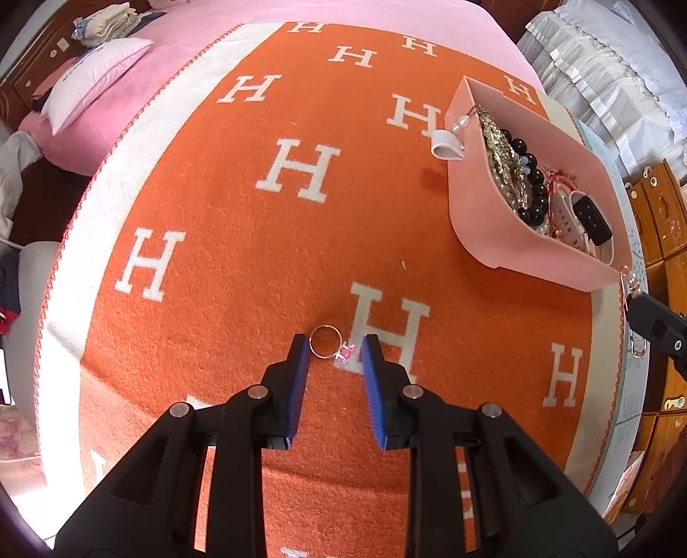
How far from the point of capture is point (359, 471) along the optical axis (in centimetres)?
11.0

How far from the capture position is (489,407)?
0.212 feet

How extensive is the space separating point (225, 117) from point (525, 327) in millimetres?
271

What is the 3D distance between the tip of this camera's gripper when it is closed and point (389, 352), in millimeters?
28

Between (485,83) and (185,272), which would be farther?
(485,83)

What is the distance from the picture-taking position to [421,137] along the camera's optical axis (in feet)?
0.583

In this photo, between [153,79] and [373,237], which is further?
[153,79]

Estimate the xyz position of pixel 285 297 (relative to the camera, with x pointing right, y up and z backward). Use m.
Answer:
(-0.027, -0.014, -0.137)

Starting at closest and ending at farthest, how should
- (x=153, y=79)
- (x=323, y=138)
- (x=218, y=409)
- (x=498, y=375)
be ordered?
(x=218, y=409)
(x=498, y=375)
(x=323, y=138)
(x=153, y=79)

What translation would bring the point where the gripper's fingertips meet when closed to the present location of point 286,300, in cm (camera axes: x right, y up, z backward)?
(-2.7, 1.9, -0.6)

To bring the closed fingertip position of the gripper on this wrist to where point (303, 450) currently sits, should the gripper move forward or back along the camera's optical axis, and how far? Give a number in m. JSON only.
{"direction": "back", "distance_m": 0.018}

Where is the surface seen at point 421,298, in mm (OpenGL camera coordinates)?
(47, -16, -140)

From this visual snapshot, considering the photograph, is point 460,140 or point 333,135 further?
point 333,135

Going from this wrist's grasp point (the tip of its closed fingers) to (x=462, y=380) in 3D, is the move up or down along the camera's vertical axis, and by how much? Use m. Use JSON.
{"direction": "down", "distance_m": 0.028}

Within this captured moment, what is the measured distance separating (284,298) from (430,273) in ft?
0.271

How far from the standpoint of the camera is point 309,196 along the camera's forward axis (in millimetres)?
155

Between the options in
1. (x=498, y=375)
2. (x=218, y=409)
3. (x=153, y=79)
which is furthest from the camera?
(x=153, y=79)

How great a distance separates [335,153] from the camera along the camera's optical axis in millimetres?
167

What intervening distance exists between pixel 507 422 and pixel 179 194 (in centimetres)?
20.9

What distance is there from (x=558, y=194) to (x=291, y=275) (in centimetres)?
20.3

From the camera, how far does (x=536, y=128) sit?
15.4 cm

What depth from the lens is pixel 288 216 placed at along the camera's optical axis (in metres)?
0.151

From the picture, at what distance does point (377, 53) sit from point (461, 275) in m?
0.259

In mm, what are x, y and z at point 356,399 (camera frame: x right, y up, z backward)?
(10, -66, -123)

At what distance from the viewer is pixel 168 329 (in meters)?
0.126

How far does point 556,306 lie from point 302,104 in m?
0.252

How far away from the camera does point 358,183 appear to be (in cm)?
16.0
